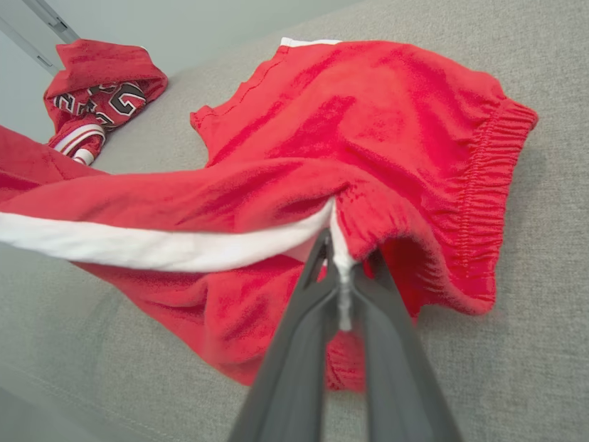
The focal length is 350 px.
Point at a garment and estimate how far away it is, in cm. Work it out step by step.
Pixel: (109, 80)
Endpoints: (54, 124), (132, 46)
Size in pixels = sqrt((132 - 54)**2 + (124 - 46)**2) = 110 px
Actual size ~ 14.5 cm
Depth = focal length * actual size / size in pixels = 350 * 14.5 / 110 = 46.1 cm
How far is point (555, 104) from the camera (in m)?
0.185
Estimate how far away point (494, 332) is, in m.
0.143
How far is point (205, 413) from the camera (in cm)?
19.6
